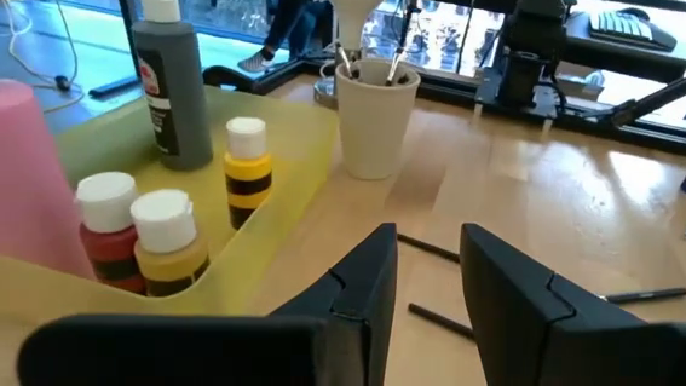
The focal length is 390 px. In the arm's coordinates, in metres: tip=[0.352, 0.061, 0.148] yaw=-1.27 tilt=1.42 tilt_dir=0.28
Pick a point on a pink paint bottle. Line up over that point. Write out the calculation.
Pink paint bottle: at (39, 209)
Where the gripper would land: below the picture
Offset right in the picture ≈ -0.195 m
Offset up in the picture ≈ 0.090 m
Picture right, in the arm's axes = (cos(yaw), sin(yaw)) = (cos(-1.27), sin(-1.27)) = (0.296, -0.955)
Picture up, in the arm's axes = (-sin(yaw), cos(yaw)) = (0.955, 0.296)
Move = offset right × picture right + offset up × picture up = -0.195 × (0.296, -0.955) + 0.090 × (0.955, 0.296) = (0.028, 0.213) m
Goal = tip + move = (0.352, 0.061) + (0.028, 0.213) = (0.380, 0.274) m
Length of the move = √(0.028² + 0.213²) = 0.215 m
Lined up before the move (within 0.02 m)? 0.215 ≥ 0.02, so no
